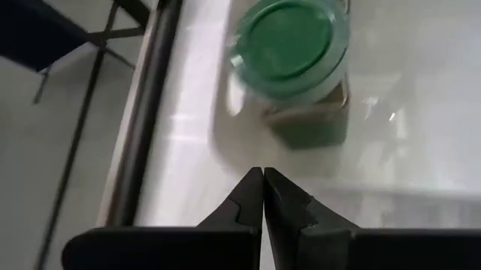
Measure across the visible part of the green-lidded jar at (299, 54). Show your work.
True span: about 3.9 cm
Endpoints: (231, 54), (346, 54)
Apparent span = 346 - 231 = 115 px
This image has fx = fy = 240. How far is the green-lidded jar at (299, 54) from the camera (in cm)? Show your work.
Depth = focal length * true span / apparent span = 240 * 3.9 / 115 = 8.1 cm
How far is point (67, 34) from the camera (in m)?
1.170
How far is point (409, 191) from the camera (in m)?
0.151
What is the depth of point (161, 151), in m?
0.228
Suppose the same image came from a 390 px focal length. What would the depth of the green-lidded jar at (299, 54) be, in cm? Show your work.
Depth = focal length * true span / apparent span = 390 * 3.9 / 115 = 13.2 cm
